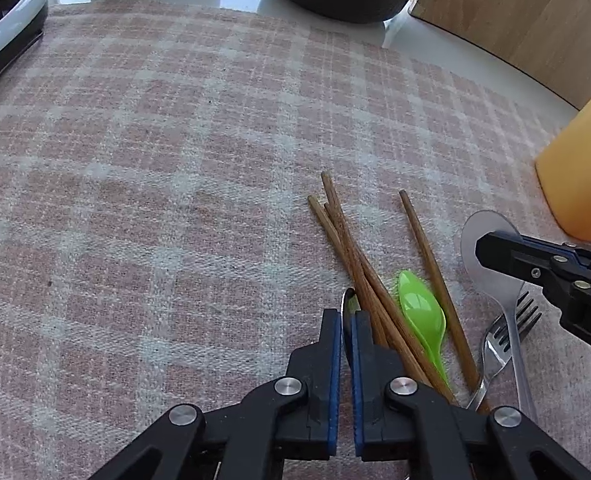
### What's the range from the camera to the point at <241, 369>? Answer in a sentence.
The point at <241, 369> lies at roughly 0.128m from the camera.

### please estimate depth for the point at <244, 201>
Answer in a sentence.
The picture puts the point at <244, 201> at a depth of 0.162m.

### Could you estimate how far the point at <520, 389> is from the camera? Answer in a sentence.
The camera's distance to the point at <520, 389> comes out to 0.145m.

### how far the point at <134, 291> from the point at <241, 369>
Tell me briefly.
Straight-line distance, the point at <134, 291> to the point at <241, 369>: 0.055m.

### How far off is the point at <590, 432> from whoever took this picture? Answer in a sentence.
Seen from the camera, the point at <590, 432> lies at a depth of 0.143m.

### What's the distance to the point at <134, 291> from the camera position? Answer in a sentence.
The point at <134, 291> is at a depth of 0.130m.

